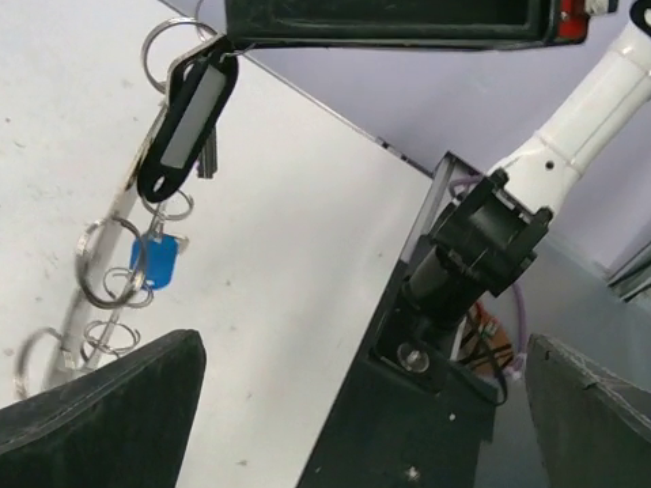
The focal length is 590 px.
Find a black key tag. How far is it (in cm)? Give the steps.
Position in the image: (204, 72)
Edges: (144, 200), (222, 37)
Size in the image = √((222 - 144)² + (200 - 37)²) = 181 px
Real size ≈ 4.9 cm
Depth = focal length × real size / size in the image = 590 × 4.9 / 181 = 16.0 cm
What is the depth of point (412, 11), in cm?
15.3
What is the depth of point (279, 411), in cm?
41.6
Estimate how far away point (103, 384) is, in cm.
10.3
